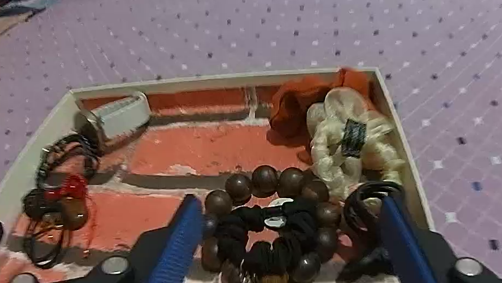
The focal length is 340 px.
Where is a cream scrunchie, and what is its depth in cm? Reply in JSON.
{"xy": [338, 171], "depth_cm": 20.3}
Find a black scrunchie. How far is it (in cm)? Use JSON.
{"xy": [265, 259], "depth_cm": 16.8}
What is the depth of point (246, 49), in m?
0.424
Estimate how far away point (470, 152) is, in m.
0.251
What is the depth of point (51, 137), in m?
0.287
